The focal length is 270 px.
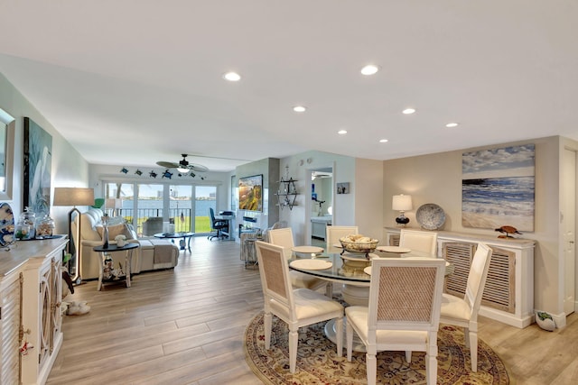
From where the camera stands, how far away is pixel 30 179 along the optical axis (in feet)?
9.27

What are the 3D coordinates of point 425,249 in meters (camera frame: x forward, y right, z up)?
(3.30, 1.68, -0.70)

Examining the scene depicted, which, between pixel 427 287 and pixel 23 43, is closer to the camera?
pixel 23 43

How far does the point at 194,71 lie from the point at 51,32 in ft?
2.22

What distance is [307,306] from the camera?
90.2 inches

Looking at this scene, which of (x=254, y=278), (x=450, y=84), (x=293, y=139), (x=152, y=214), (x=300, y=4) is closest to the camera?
(x=300, y=4)

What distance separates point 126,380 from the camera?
2004mm

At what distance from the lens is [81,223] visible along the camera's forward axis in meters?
4.43

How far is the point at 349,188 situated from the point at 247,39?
150 inches

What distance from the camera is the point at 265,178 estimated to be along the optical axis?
6910mm

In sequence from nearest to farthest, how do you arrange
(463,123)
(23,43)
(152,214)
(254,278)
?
(23,43)
(463,123)
(254,278)
(152,214)

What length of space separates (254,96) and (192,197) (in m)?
8.64

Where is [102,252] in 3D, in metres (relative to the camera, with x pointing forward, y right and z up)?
(3.98, -2.77, -0.89)

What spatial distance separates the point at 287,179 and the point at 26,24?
5481 mm

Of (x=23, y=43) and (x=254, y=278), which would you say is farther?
(x=254, y=278)

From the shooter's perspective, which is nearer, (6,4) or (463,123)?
(6,4)

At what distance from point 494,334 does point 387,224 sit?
2.32 meters

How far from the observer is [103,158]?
286 inches

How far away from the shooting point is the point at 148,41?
4.45 feet

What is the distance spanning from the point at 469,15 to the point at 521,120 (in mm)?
2003

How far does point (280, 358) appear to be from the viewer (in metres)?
2.33

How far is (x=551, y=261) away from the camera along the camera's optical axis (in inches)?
120

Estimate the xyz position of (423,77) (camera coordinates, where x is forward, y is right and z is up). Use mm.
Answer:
(1716, 860, 735)
